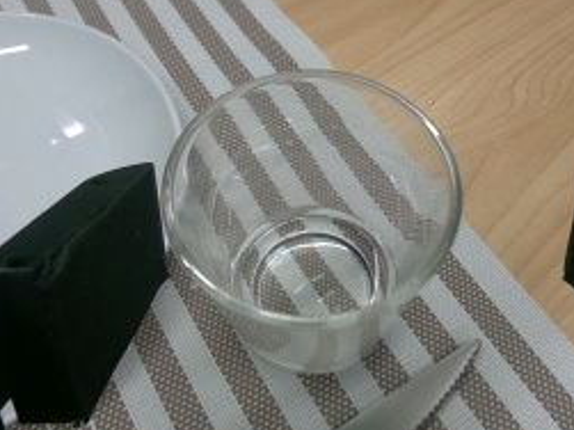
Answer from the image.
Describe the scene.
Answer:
An empty clear glass stands on a striped grey-brown and white placemat, with part of a white plate to its left and a serrated knife tip below it. Dark gripper fingers show at the left and right edges, and a wood-grain table surface is visible at the upper right.
how far away is point (300, 314) from the camera in this shot
Measure in cm.
Answer:
~19.4 cm
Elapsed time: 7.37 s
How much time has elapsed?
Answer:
7.37 seconds
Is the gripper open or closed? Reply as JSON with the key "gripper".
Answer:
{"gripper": "open"}
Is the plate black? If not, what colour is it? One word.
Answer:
White
